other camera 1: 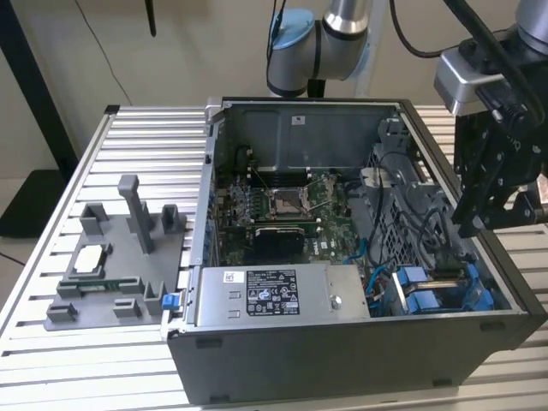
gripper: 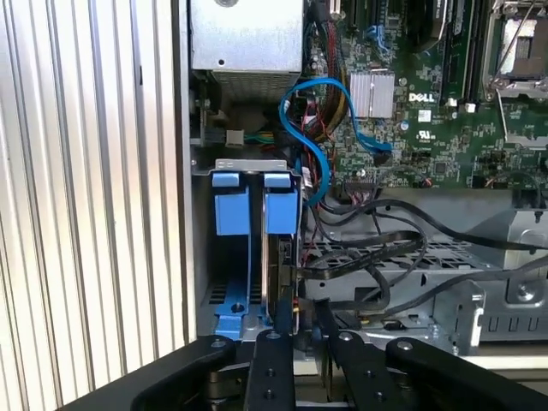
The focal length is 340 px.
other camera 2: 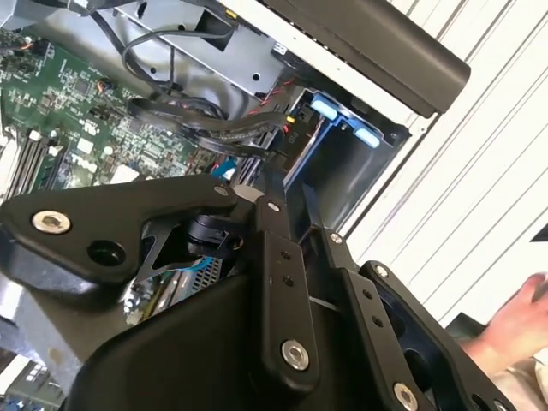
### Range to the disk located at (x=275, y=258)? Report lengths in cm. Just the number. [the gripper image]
22.7

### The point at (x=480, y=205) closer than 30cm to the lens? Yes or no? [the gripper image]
No.

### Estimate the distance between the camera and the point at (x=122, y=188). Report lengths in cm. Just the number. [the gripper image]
36.0

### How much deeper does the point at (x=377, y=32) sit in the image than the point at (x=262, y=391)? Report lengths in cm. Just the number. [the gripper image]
23.6

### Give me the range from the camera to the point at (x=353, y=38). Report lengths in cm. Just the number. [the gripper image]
32.6

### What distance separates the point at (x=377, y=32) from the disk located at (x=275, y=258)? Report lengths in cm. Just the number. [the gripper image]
23.7

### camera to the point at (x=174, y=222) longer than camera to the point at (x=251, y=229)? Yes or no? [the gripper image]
Yes.

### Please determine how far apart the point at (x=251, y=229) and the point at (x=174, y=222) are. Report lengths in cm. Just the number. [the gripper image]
17.3

